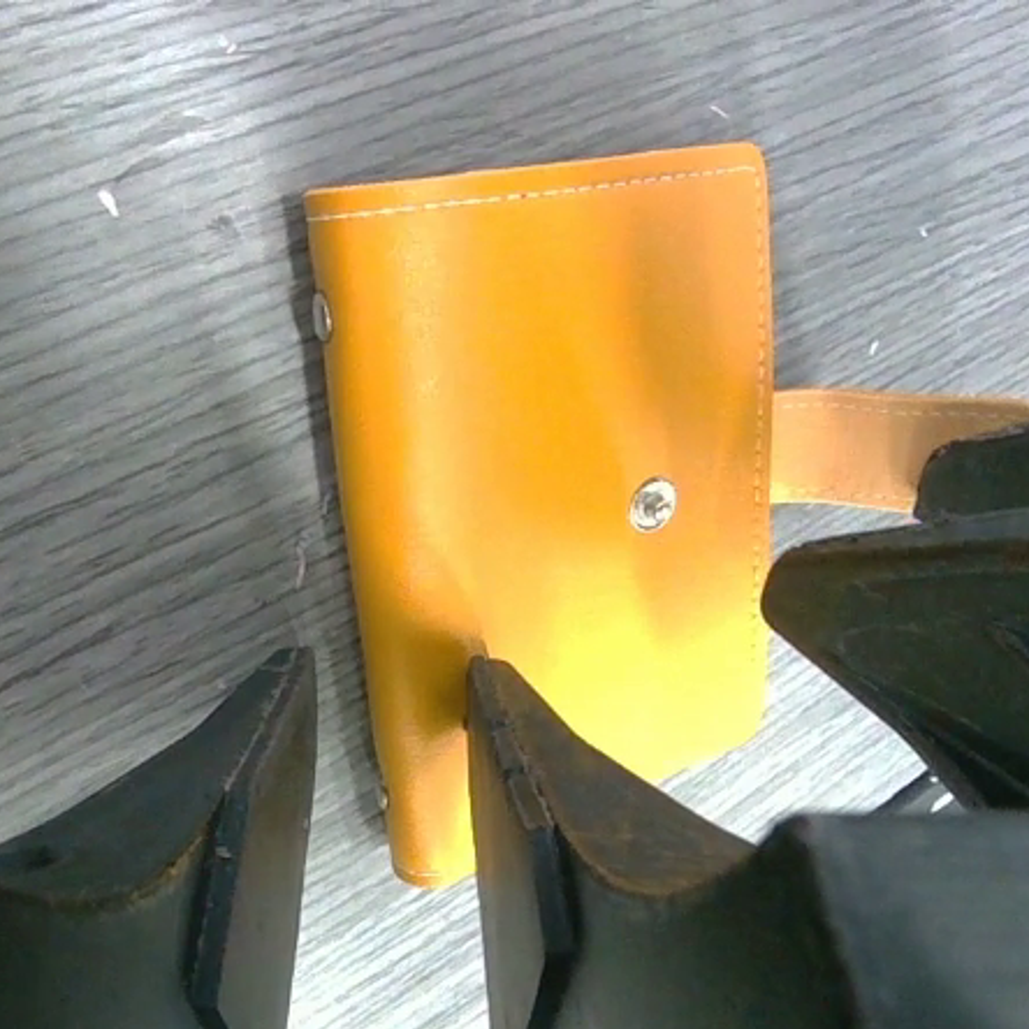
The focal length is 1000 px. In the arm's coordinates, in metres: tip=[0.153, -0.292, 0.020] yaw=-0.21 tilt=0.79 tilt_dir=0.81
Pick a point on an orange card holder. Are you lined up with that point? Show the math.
Orange card holder: at (578, 450)
Spot straight below the gripper: (382, 682)
Offset right in the picture ≈ 0.028 m
Offset up in the picture ≈ 0.035 m
Picture right, in the arm's axes = (cos(yaw), sin(yaw)) = (cos(-0.21), sin(-0.21)) = (0.978, -0.208)
Picture up, in the arm's axes = (-sin(yaw), cos(yaw)) = (0.208, 0.978)
Move = offset right * picture right + offset up * picture up = 0.028 * (0.978, -0.208) + 0.035 * (0.208, 0.978) = (0.035, 0.028) m
Goal = tip + move = (0.153, -0.292) + (0.035, 0.028) = (0.188, -0.264) m
Length of the move = sqrt(0.035^2 + 0.028^2) = 0.045 m
Lined up (within 0.02 m)? 0.045 >= 0.02, so no
